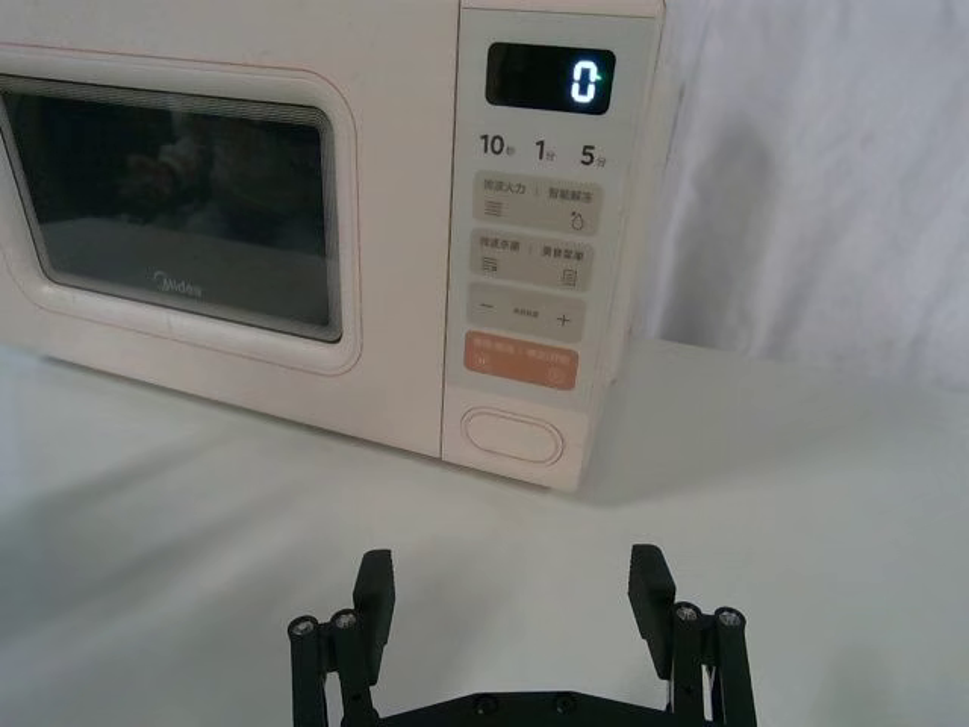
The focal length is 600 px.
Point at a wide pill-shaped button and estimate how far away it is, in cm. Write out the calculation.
Location: (515, 436)
Opposite edges: (462, 423), (563, 449)
Apparent span = sqrt((563 - 462)^2 + (449 - 423)^2) = 104 px
Physical span ≈ 5.7 cm
Depth = focal length * physical span / apparent span = 600 * 5.7 / 104 = 32.9 cm
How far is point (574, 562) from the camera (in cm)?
30.3
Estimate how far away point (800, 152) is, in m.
0.52
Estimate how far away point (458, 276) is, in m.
0.29
